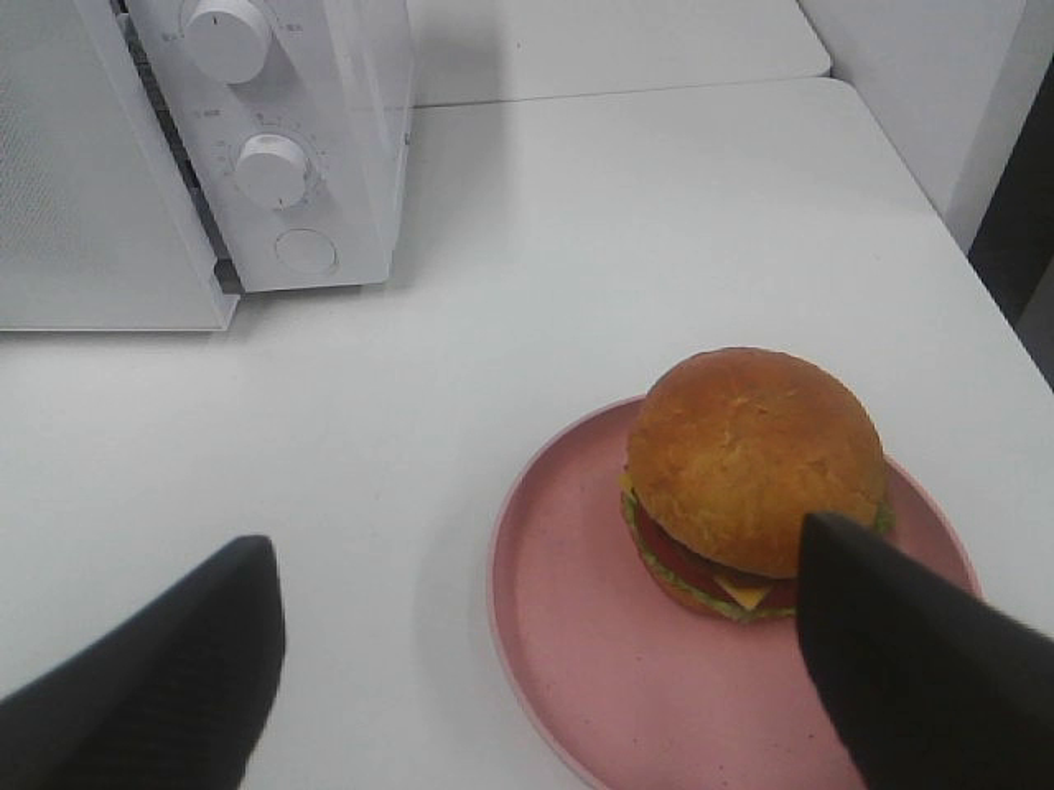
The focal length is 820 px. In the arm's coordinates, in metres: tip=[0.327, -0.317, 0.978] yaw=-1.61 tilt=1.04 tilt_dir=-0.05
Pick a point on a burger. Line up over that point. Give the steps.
Burger: at (750, 469)
Where the gripper would land: below the picture
Error right in the picture ≈ 0.084 m
Error up in the picture ≈ 0.119 m
Picture right, in the arm's axes = (cos(yaw), sin(yaw)) = (cos(-1.61), sin(-1.61)) = (-0.039, -0.999)
Picture up, in the arm's axes = (-sin(yaw), cos(yaw)) = (0.999, -0.039)
Move = error right · picture right + error up · picture up = 0.084 · (-0.039, -0.999) + 0.119 · (0.999, -0.039) = (0.116, -0.089) m
New position = tip + move = (0.327, -0.317) + (0.116, -0.089) = (0.443, -0.406) m
Distance to move = √(0.116² + (-0.089)²) = 0.146 m
Lined up before moving (within 0.02 m)? 0.146 ≥ 0.02, so no
